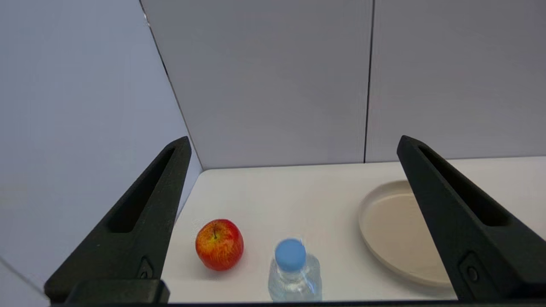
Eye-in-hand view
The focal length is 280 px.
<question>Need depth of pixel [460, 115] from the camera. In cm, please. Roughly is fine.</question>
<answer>56 cm</answer>
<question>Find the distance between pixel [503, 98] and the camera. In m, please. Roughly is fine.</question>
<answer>0.53 m</answer>
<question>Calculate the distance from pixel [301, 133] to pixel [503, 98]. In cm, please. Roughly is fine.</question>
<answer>40 cm</answer>
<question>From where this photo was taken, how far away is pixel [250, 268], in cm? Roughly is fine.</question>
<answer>47 cm</answer>
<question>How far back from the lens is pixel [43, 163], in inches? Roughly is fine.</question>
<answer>13 in</answer>
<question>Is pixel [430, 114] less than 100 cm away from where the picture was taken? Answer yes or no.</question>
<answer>yes</answer>
